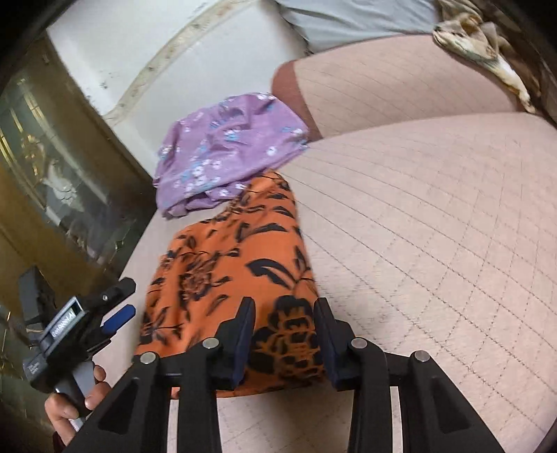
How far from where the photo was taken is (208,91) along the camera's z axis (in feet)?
2.20

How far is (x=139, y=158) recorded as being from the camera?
89.5cm

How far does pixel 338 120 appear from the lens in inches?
17.23

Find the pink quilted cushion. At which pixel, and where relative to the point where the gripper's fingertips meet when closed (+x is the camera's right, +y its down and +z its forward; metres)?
(435,216), offset (0.179, -0.070, 0.073)

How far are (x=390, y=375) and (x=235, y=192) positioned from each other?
42.8 cm

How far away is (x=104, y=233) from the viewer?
0.74m

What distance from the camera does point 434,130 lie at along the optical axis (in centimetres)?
30.0

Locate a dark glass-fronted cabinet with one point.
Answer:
[52,167]

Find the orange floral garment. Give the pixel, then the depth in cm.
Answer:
(237, 265), 18.7 cm

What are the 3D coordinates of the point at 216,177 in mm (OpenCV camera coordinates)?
(-143, -147, 435)

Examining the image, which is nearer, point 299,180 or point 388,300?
point 388,300

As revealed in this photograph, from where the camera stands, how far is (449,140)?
0.866 feet

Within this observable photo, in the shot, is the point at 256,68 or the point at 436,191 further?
the point at 256,68

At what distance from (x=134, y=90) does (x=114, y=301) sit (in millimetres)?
1101

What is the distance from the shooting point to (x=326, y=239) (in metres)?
0.26

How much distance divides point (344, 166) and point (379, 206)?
12.8cm

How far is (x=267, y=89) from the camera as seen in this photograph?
64.9 centimetres

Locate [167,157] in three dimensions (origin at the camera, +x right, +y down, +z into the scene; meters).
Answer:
(-0.431, -0.330, 0.676)

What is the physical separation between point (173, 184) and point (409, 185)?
0.50 metres

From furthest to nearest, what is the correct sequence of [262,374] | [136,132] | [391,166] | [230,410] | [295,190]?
[136,132], [295,190], [391,166], [230,410], [262,374]
